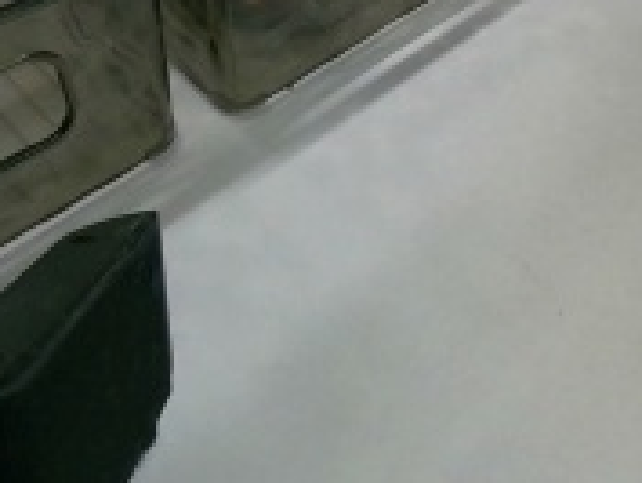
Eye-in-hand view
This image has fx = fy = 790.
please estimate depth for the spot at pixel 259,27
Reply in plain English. The spot at pixel 259,27 is at a depth of 23.8 cm.
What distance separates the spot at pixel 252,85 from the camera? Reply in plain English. The camera sees the spot at pixel 252,85 at a depth of 25.6 cm.
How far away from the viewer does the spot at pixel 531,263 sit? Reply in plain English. The spot at pixel 531,263 appears at a camera distance of 23.7 cm.
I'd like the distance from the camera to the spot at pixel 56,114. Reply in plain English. Measured from the camera, the spot at pixel 56,114 is 25.6 cm away.
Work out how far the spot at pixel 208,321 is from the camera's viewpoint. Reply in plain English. The spot at pixel 208,321 is at a depth of 22.3 cm.
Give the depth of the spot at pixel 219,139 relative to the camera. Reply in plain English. From the viewpoint of this photo, the spot at pixel 219,139 is 25.9 cm away.
